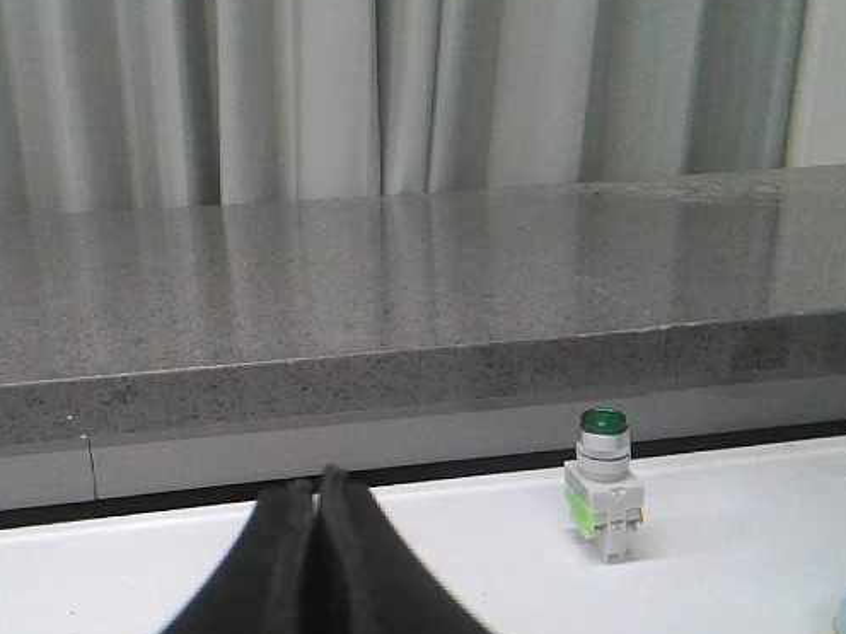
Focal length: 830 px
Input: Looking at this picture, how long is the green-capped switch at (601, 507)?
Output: 0.085 metres
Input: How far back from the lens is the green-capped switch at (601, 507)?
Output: 0.449 metres
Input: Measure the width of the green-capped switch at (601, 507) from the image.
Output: 0.041 metres
